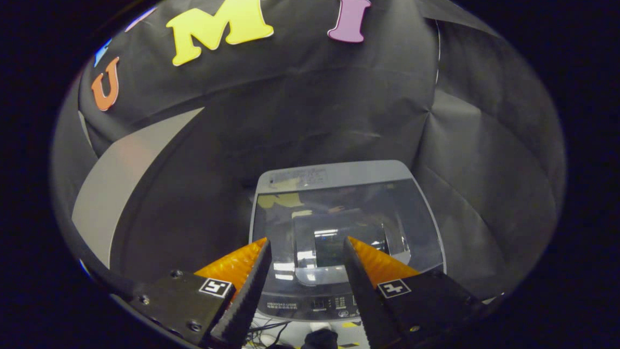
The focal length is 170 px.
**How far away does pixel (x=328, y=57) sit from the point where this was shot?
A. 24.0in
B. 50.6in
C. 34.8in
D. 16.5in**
D

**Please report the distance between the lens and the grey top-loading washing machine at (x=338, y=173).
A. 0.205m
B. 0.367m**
B

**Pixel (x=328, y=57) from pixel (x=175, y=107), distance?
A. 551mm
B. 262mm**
A

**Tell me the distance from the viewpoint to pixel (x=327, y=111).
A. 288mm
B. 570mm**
B

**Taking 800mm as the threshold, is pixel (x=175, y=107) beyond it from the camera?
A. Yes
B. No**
B

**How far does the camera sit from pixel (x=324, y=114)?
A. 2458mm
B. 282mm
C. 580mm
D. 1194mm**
C

